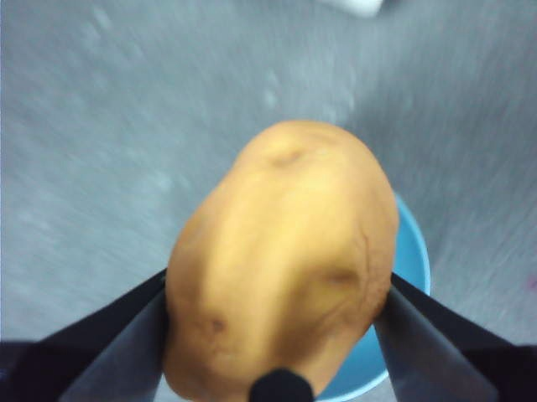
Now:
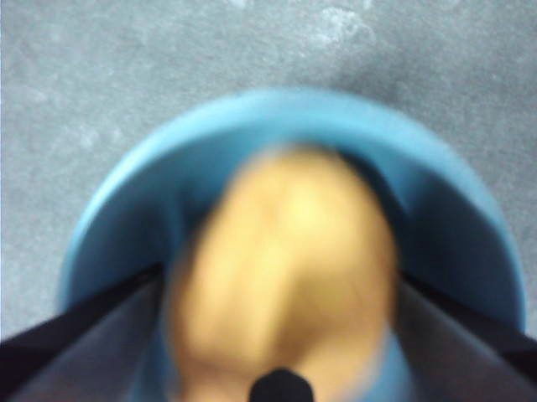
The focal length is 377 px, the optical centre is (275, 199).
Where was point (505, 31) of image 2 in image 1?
[439, 127]
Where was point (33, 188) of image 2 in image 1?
[125, 215]
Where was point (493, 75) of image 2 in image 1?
[431, 155]
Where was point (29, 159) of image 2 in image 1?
[124, 196]
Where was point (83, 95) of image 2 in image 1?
[163, 156]
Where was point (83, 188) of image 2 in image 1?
[160, 217]
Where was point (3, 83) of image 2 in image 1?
[108, 144]
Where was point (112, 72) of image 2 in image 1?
[183, 141]
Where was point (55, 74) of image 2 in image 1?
[145, 141]
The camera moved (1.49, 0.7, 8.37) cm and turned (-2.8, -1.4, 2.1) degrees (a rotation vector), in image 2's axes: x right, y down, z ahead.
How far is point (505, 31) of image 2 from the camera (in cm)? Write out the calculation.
In image 1: (439, 127)
Lens distortion: small
With the camera's turn undone = (439, 127) rotated by (2.8, 1.4, -2.1) degrees = (449, 101)
Disparity in y = 101 - 31 = 70 px
Pixels from centre = 101 - 199 = -98 px
Depth = (focal length * move down - pixels from centre * move ahead) / disparity = (377 * 0.7 - (-98) * 8.37) / 70 = (263.9 - (-820.26)) / 70 = 1084.16 / 70 = 15.5 cm
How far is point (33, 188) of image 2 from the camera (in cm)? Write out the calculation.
In image 1: (125, 215)
Lens distortion: small
With the camera's turn undone = (125, 215) rotated by (2.8, 1.4, -2.1) degrees = (136, 202)
Disparity in x = 136 - 33 = 103 px
Pixels from centre = 136 - 275 = -139 px
Depth = (focal length * move right - pixels from centre * move ahead) / disparity = (377 * 1.49 - (-139) * 8.37) / 103 = (561.73 - (-1163.43)) / 103 = 1725.16 / 103 = 16.7 cm
